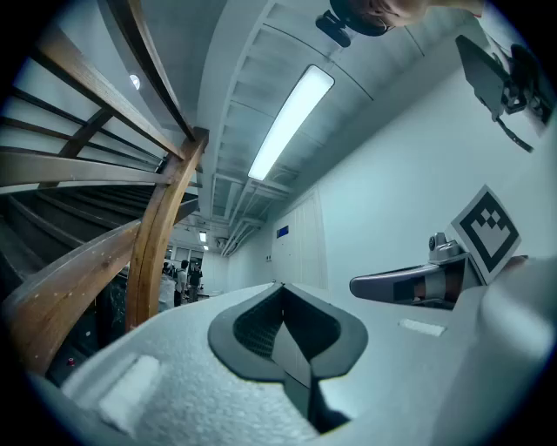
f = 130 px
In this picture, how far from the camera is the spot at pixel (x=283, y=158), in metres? 1.512 metres from the camera.
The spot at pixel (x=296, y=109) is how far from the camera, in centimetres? Around 75.3 centimetres.
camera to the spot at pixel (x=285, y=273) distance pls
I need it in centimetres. 145.4 centimetres from the camera.
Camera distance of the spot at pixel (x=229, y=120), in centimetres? The camera is 108.1 centimetres from the spot at pixel (x=229, y=120).
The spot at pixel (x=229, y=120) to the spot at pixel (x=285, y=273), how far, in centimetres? That's roughly 174.6 centimetres.
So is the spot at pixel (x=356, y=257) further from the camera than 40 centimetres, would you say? yep
